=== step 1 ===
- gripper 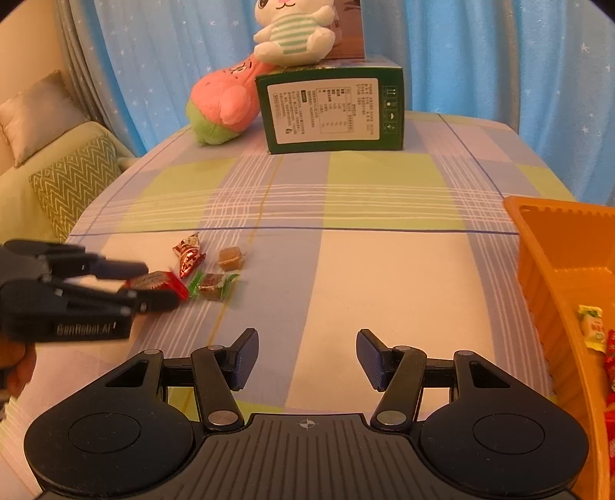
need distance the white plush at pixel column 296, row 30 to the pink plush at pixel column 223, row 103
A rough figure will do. 17 cm
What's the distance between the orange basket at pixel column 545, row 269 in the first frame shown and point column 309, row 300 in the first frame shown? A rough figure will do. 18 cm
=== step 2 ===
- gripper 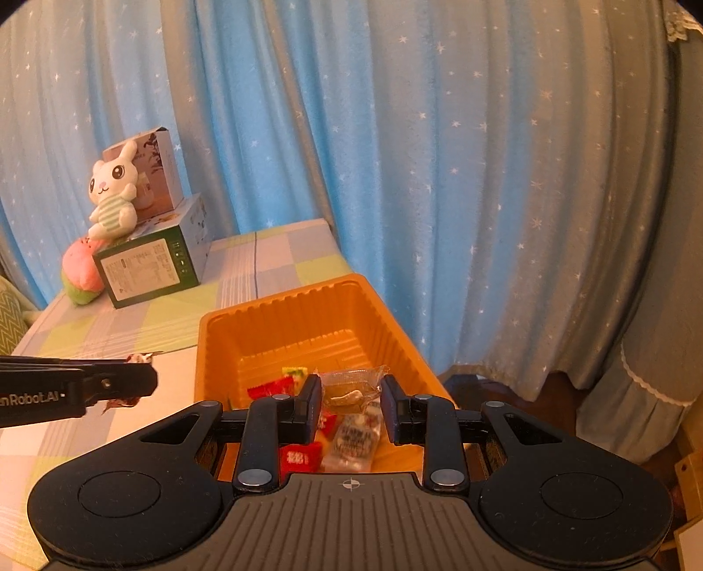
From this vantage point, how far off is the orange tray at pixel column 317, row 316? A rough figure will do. 43 cm
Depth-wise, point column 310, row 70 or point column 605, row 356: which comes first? Point column 310, row 70
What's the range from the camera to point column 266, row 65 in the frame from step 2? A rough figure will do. 63 cm
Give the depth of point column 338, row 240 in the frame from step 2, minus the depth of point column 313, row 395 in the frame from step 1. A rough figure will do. 67 cm
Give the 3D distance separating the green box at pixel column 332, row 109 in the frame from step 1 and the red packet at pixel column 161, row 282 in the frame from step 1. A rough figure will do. 31 cm
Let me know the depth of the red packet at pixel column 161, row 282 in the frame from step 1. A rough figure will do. 21 cm
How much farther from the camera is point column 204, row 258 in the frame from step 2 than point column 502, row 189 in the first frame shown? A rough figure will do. 37 cm
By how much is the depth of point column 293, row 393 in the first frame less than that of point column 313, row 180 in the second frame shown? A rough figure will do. 56 cm
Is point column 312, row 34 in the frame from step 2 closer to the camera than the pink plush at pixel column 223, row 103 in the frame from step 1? No
